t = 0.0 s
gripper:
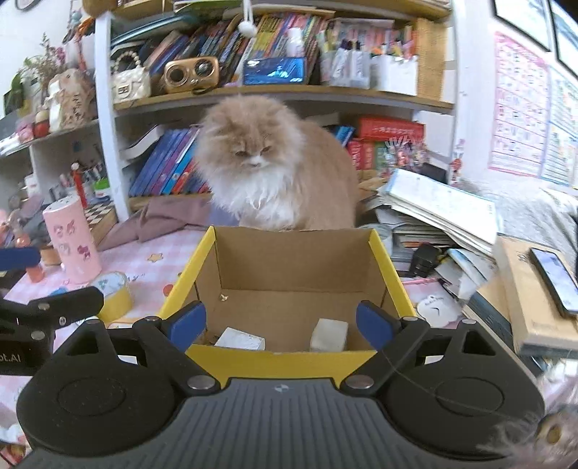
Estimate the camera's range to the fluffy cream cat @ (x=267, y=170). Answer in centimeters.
42.7

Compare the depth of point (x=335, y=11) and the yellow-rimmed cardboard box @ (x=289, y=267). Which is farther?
point (x=335, y=11)

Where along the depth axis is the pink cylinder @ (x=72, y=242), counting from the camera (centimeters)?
39.9

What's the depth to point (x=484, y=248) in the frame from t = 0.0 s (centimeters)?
41.3

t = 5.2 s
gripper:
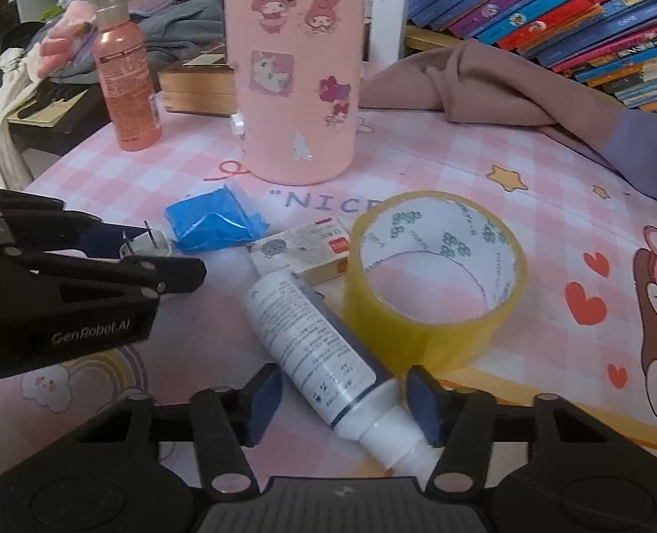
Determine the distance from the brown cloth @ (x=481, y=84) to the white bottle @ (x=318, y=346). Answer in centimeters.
33.7

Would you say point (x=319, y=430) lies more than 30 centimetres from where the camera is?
No.

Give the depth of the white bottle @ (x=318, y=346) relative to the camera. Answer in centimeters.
14.4

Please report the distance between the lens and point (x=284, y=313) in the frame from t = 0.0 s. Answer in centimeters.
39.3

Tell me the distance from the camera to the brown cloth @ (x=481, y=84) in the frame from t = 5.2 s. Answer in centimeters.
33.8

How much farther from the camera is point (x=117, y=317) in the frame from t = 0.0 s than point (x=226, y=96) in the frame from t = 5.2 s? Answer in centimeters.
5.7

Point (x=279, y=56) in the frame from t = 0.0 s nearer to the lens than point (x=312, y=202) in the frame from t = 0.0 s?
No.

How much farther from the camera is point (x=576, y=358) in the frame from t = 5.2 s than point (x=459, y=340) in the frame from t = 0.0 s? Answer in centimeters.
10.7

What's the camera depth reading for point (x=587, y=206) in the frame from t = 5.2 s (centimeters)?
26.6

